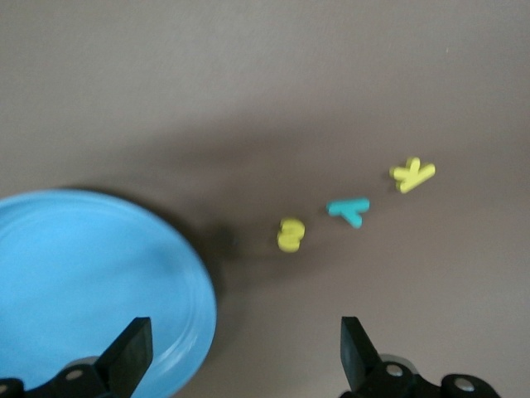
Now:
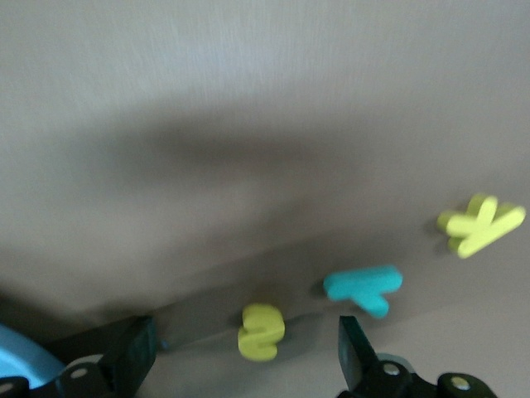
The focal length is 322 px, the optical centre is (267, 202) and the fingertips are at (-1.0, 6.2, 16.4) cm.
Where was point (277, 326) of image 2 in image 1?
[300, 229]
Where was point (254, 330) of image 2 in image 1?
[287, 232]
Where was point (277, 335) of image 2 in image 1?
[300, 236]
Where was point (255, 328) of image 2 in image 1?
[288, 230]
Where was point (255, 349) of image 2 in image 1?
[287, 244]
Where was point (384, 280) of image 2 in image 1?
[359, 205]
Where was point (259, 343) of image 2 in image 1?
[290, 241]
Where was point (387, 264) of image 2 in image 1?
[361, 196]
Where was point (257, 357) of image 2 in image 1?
[289, 249]
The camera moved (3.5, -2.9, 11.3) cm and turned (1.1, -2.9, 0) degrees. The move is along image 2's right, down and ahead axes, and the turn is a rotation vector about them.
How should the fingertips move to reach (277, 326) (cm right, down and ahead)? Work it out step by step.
Match in image 1: (300, 229)
Lens distortion: small
Without the rotation = (300, 229) rotated by (-1.1, 2.9, 0) degrees = (317, 235)
Parallax in y = 235 - 326 = -91 px
Pixels from centre = 235 - 202 = 33 px
Depth = (focal length * move down - pixels from centre * move ahead) / parallax = (322 * (-2.9) - 33 * 11.3) / (-91) = (-933.8 - 372.9) / (-91) = -1306.7 / (-91) = 14.4 cm
Right of the camera = (x - centre x) * depth / focal length = (277 - 267) * 14.4 / 322 = 0.4 cm
Down from the camera = (y - centre y) * depth / focal length = (326 - 202) * 14.4 / 322 = 5.5 cm
Offset = (right, down, depth) - fingertips = (0.4, 5.5, 14.4) - (-1.0, 6.2, 16.4) = (1.4, -0.7, -2.0) cm
If I closed now, would that point be between the fingertips? yes
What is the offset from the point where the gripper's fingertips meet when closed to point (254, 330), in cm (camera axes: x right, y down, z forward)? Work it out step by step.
Match in image 1: (287, 232)
Lens distortion: small
Without the rotation = (287, 232) rotated by (-1.1, 2.9, 0) degrees = (303, 238)
Parallax in y = 238 - 330 = -92 px
Pixels from centre = 238 - 202 = 36 px
Depth = (focal length * move down - pixels from centre * move ahead) / parallax = (322 * (-2.9) - 36 * 11.3) / (-92) = (-933.8 - 406.8) / (-92) = -1340.6 / (-92) = 14.6 cm
Right of the camera = (x - centre x) * depth / focal length = (254 - 267) * 14.6 / 322 = -0.6 cm
Down from the camera = (y - centre y) * depth / focal length = (330 - 202) * 14.6 / 322 = 5.8 cm
Offset = (right, down, depth) - fingertips = (-0.6, 5.8, 14.6) - (-1.0, 6.2, 16.4) = (0.4, -0.4, -1.8) cm
If I closed now, would that point be between the fingertips? yes
